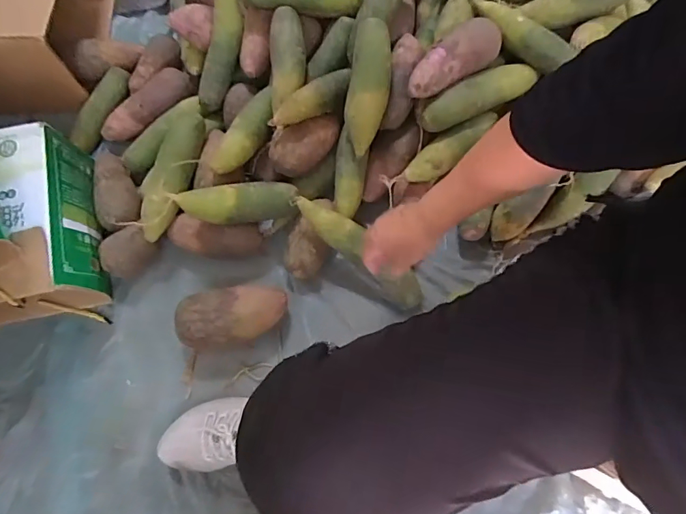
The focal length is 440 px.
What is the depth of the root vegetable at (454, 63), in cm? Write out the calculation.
Edges: (408, 85), (501, 34)
Actual span ~ 16.3 cm
Span in the image = sqrt((501 - 408)**2 + (85 - 34)**2) = 106 px
Depth = focal length * actual span / span in the image = 440 * 16.3 / 106 = 67.7 cm
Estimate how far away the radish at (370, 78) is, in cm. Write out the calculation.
Edges: (379, 19), (358, 157)
Actual span ~ 20.5 cm
Span in the image = sqrt((379 - 358)**2 + (157 - 19)**2) = 140 px
Depth = focal length * actual span / span in the image = 440 * 20.5 / 140 = 64.4 cm
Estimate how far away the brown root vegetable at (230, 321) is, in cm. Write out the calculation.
Edges: (174, 324), (287, 308)
Actual span ~ 17.1 cm
Span in the image = sqrt((287 - 174)**2 + (324 - 308)**2) = 114 px
Depth = focal length * actual span / span in the image = 440 * 17.1 / 114 = 66.0 cm
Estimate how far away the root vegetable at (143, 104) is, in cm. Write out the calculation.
Edges: (102, 137), (188, 74)
Actual span ~ 18.7 cm
Span in the image = sqrt((188 - 102)**2 + (137 - 74)**2) = 107 px
Depth = focal length * actual span / span in the image = 440 * 18.7 / 107 = 76.9 cm
